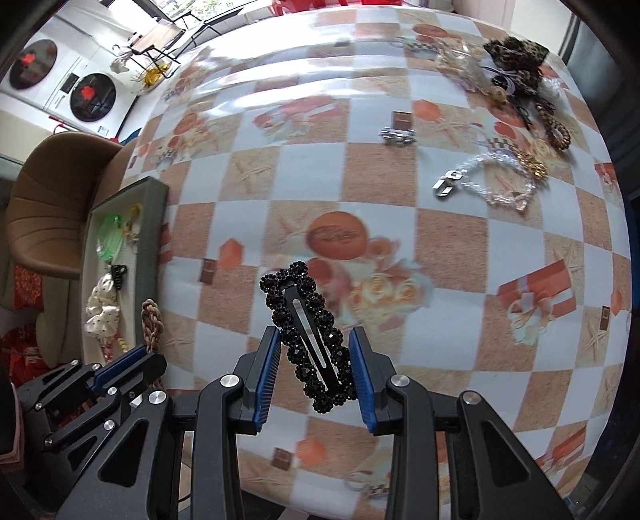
distant one of point (234, 363), point (419, 287): point (234, 363)
point (333, 132) vs point (423, 208) farther: point (333, 132)
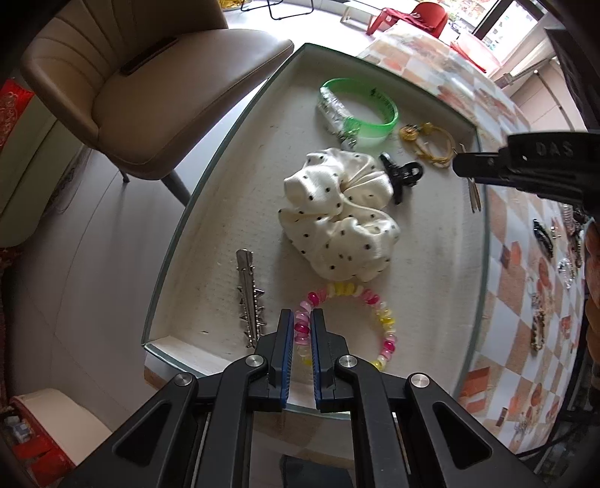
distant one of point (456, 299), point (131, 398): point (131, 398)
point (432, 125) vs point (138, 278) farther: point (138, 278)
